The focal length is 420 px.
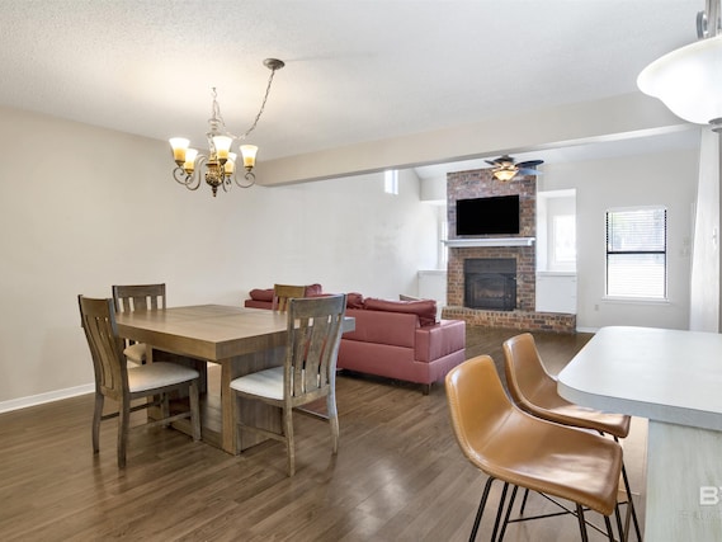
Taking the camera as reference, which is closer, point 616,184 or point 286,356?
point 286,356

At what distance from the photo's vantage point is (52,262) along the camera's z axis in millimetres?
3940

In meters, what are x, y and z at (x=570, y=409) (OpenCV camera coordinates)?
(0.84, 0.55, 1.65)

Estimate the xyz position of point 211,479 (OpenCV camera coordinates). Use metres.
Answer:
(-0.84, 1.18, 2.43)

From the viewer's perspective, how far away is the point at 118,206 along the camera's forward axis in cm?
436

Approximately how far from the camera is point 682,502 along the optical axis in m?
0.95

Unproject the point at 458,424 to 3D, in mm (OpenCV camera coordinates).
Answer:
(288, 450, 1227)

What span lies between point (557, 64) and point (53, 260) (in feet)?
14.6

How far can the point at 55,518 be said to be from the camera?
6.90 feet

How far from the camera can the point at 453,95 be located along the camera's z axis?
333 cm

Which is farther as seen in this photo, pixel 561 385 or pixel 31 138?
pixel 31 138

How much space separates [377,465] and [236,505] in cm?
83

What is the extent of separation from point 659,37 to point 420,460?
2898 millimetres

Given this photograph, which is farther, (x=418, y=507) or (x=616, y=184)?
(x=616, y=184)

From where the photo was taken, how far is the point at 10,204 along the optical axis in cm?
370

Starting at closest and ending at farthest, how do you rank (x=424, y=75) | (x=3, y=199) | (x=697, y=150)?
(x=424, y=75) < (x=3, y=199) < (x=697, y=150)

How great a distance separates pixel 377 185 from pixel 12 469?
20.9 ft

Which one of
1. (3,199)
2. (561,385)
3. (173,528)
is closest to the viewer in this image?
(561,385)

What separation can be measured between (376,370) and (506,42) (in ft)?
9.87

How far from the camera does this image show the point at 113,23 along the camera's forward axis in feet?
7.77

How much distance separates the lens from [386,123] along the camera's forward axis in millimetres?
4036

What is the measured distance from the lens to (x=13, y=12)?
2277 millimetres

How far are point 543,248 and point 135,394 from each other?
7.95m
